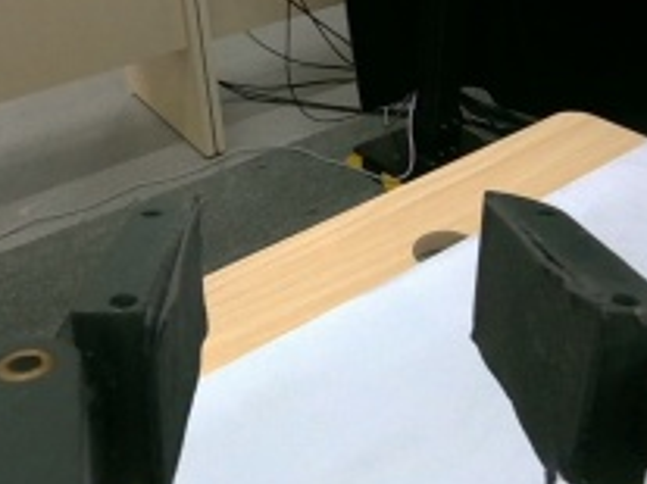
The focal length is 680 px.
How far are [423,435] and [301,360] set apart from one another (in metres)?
0.08

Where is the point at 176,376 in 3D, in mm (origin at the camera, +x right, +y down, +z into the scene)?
(-18, 16, 83)

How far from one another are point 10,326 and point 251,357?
3.740 ft

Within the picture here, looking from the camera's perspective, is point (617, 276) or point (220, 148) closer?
point (617, 276)

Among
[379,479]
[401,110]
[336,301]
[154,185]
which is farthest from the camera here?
[401,110]

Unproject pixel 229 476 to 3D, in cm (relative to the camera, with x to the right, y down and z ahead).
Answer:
(-4.6, 11.4, 33.7)

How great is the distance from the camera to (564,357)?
8.1cm

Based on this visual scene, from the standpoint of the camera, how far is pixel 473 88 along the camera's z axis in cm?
172.8

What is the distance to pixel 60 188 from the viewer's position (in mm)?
1773

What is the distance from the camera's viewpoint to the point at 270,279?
47.7 centimetres

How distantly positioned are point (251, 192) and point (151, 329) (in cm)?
166.8

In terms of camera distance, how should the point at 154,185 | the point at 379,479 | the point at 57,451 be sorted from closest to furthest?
the point at 57,451 < the point at 379,479 < the point at 154,185

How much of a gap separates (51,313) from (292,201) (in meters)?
0.62

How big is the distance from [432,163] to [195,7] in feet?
2.34

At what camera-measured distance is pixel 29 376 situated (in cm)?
6.5

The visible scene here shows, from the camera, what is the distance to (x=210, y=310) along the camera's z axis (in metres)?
0.46

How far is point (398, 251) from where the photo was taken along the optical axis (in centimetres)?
49.8

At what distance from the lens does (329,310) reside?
42.6 centimetres

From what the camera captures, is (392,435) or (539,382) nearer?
(539,382)

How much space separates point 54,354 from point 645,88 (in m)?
1.43

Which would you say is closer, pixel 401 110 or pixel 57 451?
pixel 57 451

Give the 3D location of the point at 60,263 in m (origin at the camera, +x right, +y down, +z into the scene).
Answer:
(-0.601, 0.050, 1.524)

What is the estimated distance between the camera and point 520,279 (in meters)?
0.09
